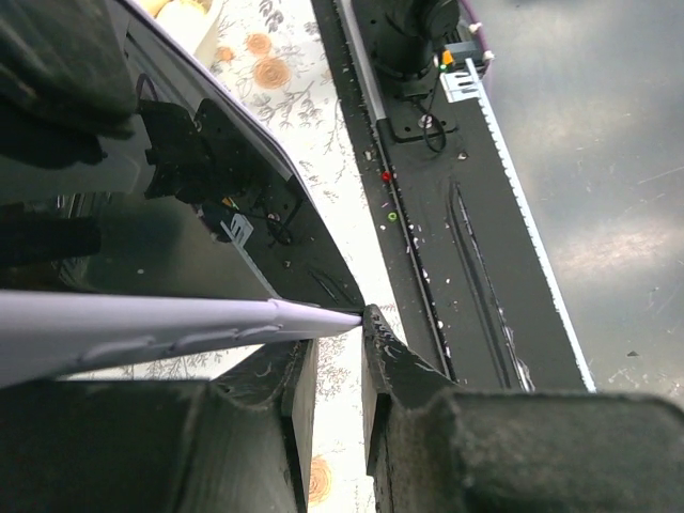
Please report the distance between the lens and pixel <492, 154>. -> Pixel <492, 154> sits about 17 in away.
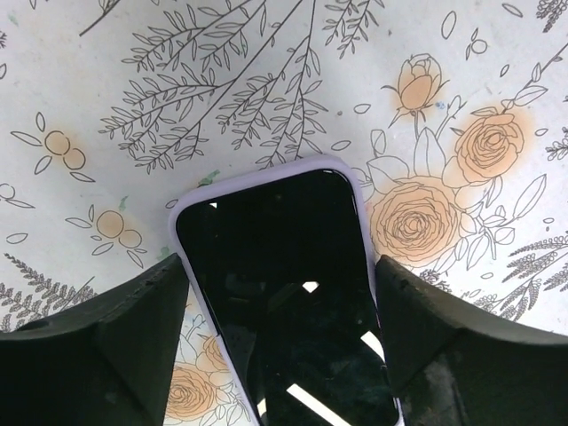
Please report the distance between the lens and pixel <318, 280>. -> Pixel <318, 280> sits about 6 in away.
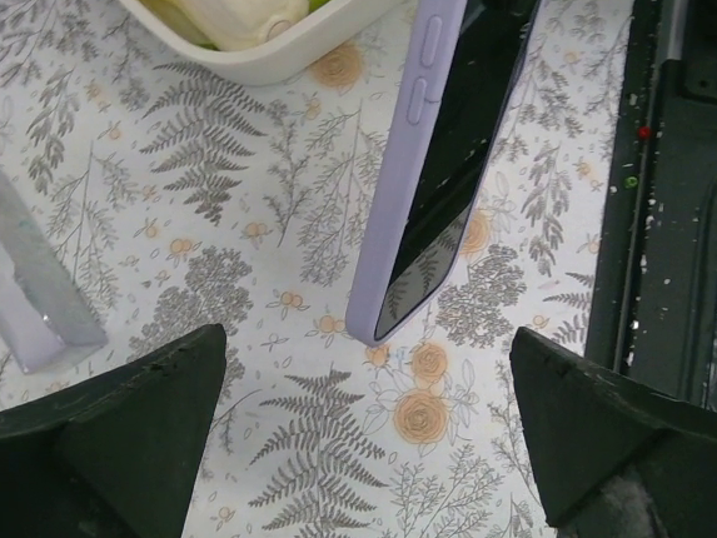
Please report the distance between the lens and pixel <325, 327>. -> Pixel <325, 327> sits about 15 in away.
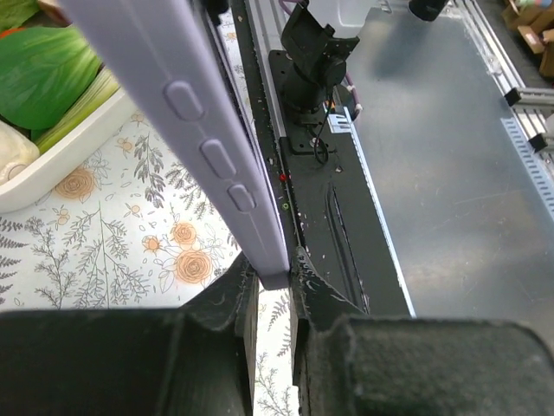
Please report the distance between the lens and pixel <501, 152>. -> Pixel <501, 152> sits about 24 in away.
